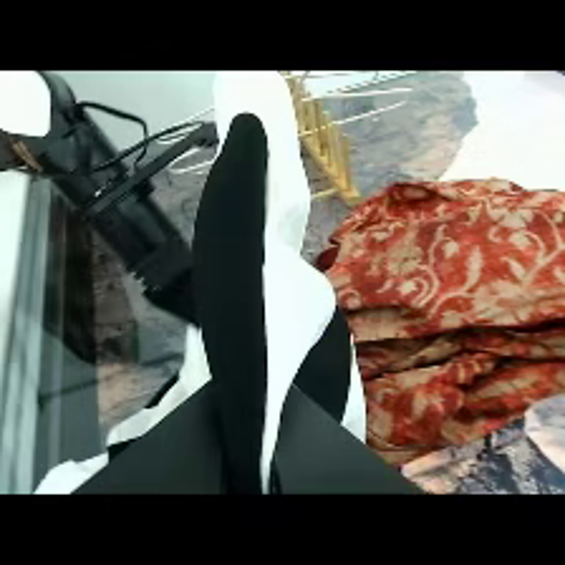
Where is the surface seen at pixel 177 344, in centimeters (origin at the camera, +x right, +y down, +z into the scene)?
(-8.5, 3.8, 72.7)

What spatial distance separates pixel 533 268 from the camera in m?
0.522

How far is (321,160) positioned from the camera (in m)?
0.943

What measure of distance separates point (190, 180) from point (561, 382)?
709mm

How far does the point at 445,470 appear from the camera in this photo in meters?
0.534

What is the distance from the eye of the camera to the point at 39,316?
82.4cm

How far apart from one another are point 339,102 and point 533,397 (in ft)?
2.760

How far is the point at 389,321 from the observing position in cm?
55.2

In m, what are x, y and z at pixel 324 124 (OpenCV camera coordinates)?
(0.127, -0.304, 0.929)

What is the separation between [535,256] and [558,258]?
0.73 inches

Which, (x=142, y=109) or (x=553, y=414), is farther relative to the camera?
(x=142, y=109)

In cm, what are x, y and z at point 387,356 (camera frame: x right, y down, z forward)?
(13.7, 4.2, 55.8)

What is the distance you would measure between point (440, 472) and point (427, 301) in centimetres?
15.8

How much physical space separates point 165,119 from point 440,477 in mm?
853

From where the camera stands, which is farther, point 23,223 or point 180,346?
point 23,223

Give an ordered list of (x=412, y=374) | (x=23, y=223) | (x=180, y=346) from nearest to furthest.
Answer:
(x=412, y=374)
(x=180, y=346)
(x=23, y=223)

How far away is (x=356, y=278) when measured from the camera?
0.579 meters

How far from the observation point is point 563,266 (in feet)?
1.700

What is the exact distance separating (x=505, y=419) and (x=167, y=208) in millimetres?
646

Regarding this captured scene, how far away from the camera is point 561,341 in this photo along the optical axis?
0.515m

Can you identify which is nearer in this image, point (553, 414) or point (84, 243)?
point (553, 414)

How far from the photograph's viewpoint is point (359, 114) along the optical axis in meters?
1.124

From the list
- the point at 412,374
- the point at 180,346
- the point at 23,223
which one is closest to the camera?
the point at 412,374
